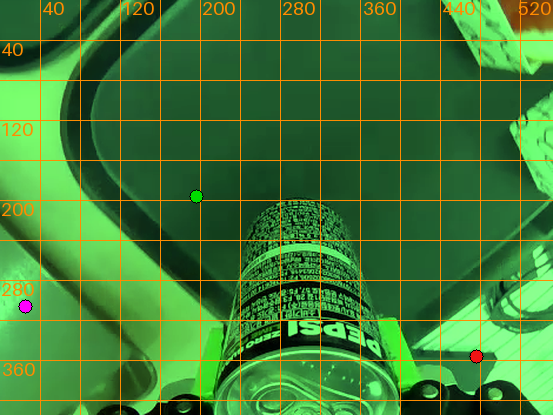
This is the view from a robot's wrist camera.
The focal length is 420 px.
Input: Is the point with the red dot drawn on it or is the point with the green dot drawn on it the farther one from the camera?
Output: Between the point with the red dot drawn on it and the point with the green dot drawn on it, the object deeper in the scene is the point with the red dot drawn on it.
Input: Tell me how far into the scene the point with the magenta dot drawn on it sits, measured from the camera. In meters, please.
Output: The point with the magenta dot drawn on it appears at a camera distance of 0.259 metres.
